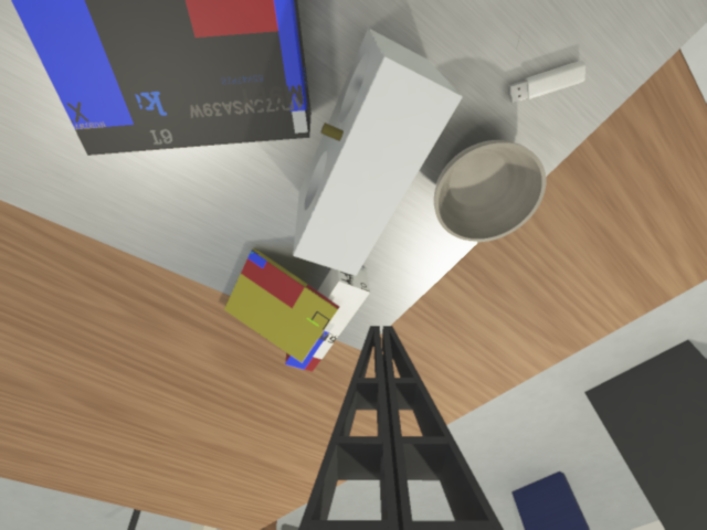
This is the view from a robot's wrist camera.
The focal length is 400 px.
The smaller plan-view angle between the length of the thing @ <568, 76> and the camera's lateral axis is 17 degrees.
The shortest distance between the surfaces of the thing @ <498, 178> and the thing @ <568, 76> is 3 centimeters.
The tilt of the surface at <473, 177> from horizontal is 0 degrees.
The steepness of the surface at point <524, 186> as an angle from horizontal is 56 degrees.
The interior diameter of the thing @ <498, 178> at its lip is 8 centimeters.
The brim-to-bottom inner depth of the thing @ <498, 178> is 3 centimeters.
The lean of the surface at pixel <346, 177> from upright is 90 degrees.
